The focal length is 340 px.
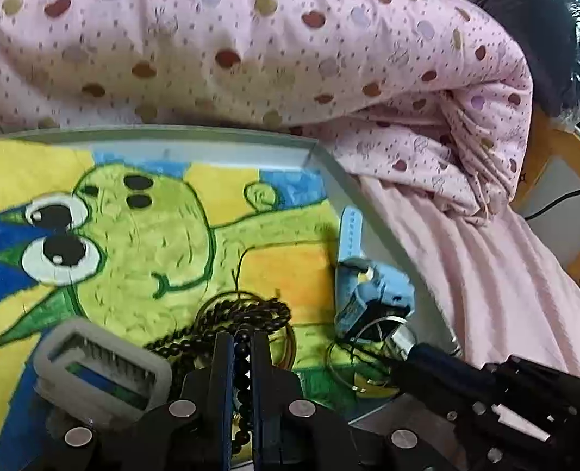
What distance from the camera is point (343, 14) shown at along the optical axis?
0.22m

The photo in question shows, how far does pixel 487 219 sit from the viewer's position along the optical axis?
0.40 m

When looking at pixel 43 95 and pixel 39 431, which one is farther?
pixel 43 95

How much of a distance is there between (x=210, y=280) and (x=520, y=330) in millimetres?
312

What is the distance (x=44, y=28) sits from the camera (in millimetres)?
151

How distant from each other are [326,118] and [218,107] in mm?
112

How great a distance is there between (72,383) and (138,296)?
0.265ft

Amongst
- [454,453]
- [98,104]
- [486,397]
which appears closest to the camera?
[486,397]

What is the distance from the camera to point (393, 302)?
0.18m

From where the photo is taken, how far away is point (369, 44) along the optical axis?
0.24 metres

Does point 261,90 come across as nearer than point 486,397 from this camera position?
No

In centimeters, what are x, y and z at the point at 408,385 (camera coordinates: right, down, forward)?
(6.4, 7.6, 15.3)

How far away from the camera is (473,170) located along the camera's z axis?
15.56 inches

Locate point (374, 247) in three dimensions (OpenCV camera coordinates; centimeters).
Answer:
(7.3, 1.0, 28.1)

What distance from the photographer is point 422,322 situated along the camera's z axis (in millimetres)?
235

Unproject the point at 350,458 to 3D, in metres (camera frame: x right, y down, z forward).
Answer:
(0.015, 0.048, 0.060)

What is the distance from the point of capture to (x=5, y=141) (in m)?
0.18

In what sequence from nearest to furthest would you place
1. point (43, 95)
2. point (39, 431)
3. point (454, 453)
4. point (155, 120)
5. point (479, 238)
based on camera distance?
1. point (39, 431)
2. point (454, 453)
3. point (43, 95)
4. point (155, 120)
5. point (479, 238)

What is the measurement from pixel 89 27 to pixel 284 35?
0.14m

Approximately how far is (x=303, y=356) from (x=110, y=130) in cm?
22.8

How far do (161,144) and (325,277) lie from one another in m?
0.18

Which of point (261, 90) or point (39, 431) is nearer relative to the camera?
point (39, 431)

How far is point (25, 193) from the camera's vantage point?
19.4 cm
